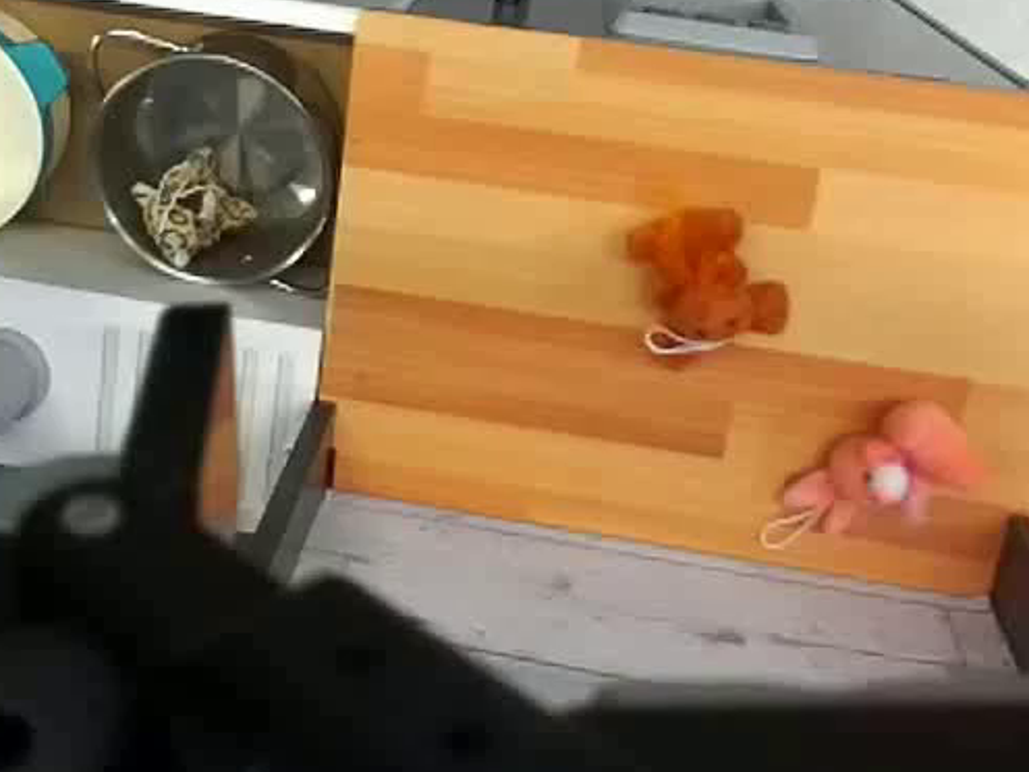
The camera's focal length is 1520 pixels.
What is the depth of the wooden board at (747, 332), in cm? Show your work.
Actual span ≈ 24.4 cm
Edges: (705, 551), (799, 66)
Span in the image = √((799 − 705)² + (551 − 66)²) = 494 px
Depth = focal length × actual span / span in the image = 1520 × 24.4 / 494 = 75.1 cm
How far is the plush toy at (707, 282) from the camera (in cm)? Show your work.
Actual span ≈ 6.5 cm
Edges: (690, 210), (722, 343)
Span in the image = √((722 − 690)² + (343 − 210)²) = 137 px
Depth = focal length × actual span / span in the image = 1520 × 6.5 / 137 = 72.1 cm
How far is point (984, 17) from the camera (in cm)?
120.8
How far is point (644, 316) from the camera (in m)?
0.74
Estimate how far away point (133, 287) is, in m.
0.79
